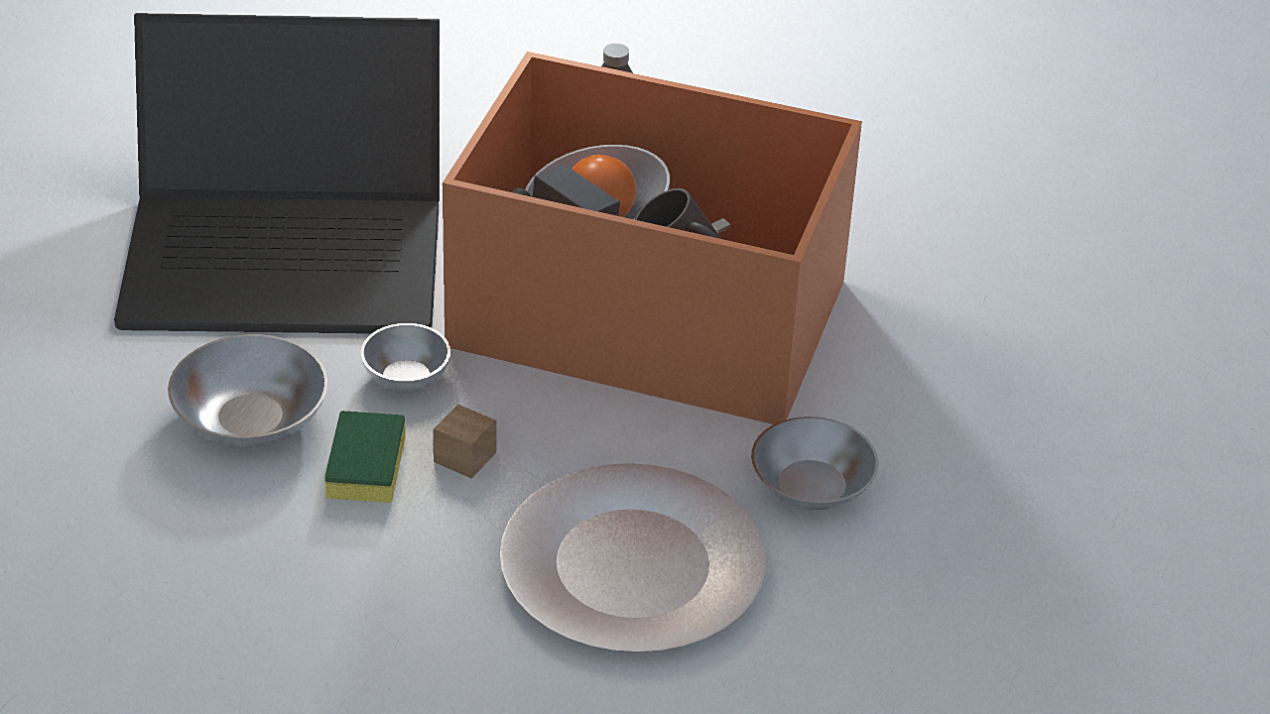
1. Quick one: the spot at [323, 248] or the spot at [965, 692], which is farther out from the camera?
The spot at [323, 248].
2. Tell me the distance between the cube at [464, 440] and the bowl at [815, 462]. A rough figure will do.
0.4 m.
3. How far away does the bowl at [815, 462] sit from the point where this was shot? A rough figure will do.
2.6 m.
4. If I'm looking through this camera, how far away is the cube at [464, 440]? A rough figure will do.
2.6 m.
